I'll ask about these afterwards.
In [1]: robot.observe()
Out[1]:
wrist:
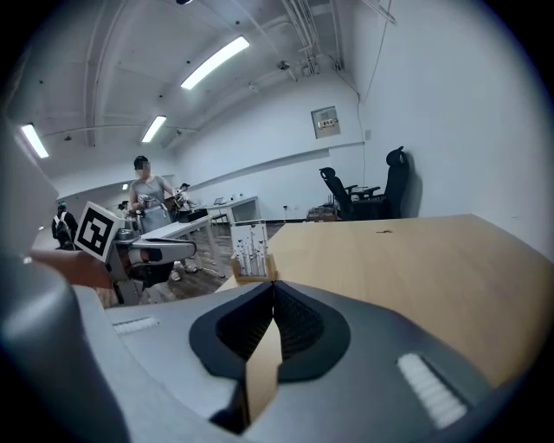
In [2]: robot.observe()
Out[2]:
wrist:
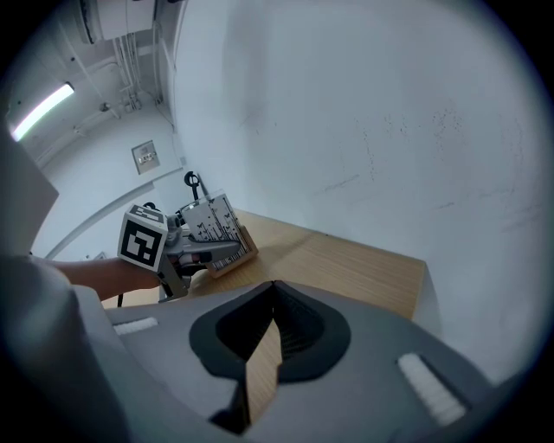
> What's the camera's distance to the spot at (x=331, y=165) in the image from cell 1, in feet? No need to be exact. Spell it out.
seven feet
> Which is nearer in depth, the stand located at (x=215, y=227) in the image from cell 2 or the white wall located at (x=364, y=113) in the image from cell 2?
the white wall
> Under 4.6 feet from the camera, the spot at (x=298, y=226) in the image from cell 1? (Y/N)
Y
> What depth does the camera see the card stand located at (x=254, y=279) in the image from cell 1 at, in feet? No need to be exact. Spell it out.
one foot
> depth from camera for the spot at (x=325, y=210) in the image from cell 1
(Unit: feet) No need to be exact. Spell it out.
eight feet
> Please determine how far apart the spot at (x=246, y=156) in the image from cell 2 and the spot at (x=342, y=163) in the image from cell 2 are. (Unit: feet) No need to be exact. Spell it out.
one foot
